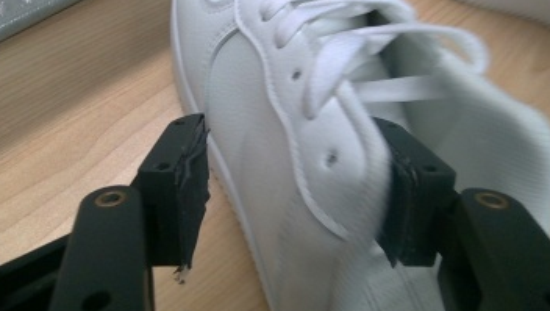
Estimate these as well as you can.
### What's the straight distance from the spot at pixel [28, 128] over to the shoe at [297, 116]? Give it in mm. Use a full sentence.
The direct distance between the spot at pixel [28, 128] and the shoe at [297, 116] works out to 147 mm.

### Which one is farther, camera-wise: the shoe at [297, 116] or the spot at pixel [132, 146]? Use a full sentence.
Given the shoe at [297, 116] and the spot at pixel [132, 146], the farther one from the lens is the spot at pixel [132, 146].

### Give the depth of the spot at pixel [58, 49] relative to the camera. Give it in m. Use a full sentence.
The range from the camera to the spot at pixel [58, 49] is 0.177 m.

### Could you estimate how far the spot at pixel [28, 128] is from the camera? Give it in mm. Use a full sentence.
Relative to the camera, the spot at pixel [28, 128] sits at a depth of 165 mm.

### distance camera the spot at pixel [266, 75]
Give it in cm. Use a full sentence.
The camera is separated from the spot at pixel [266, 75] by 11.0 cm.

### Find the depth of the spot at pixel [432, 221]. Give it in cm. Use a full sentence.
The distance from the camera to the spot at pixel [432, 221] is 8.1 cm.

